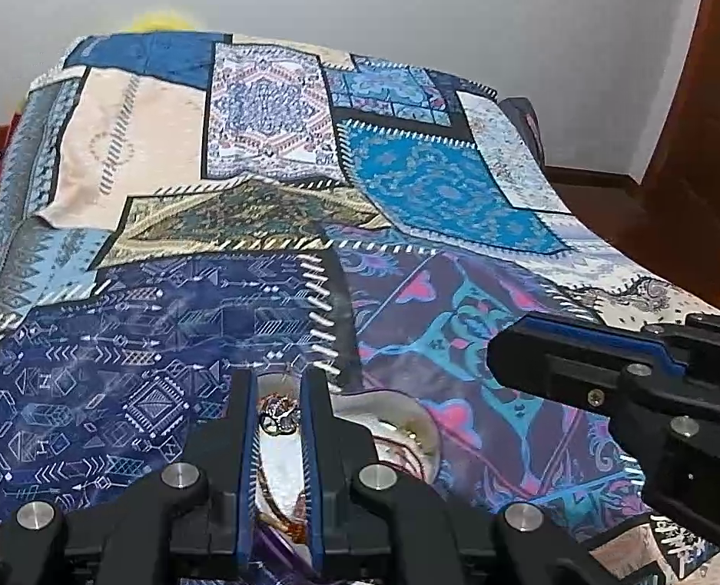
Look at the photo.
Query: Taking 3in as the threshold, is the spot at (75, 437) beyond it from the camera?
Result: Yes
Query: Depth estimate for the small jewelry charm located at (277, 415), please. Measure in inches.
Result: Maybe 8.4in.
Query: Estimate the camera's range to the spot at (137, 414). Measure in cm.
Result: Roughly 20.7cm from the viewpoint.
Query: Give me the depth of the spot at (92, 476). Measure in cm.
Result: It's about 17.9cm away.
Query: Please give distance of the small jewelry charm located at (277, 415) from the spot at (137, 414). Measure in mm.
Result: The distance is about 69mm.
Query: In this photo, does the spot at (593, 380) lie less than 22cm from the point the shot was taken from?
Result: Yes
